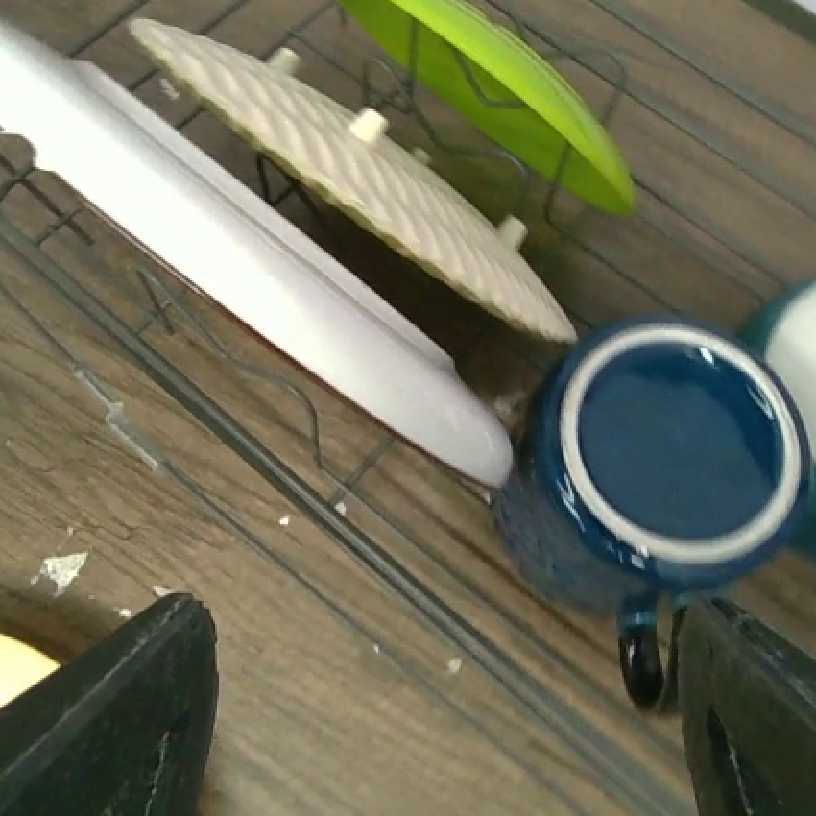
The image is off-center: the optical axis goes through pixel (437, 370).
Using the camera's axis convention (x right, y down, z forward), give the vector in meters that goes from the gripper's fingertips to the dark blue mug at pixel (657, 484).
(0.060, -0.002, 0.116)
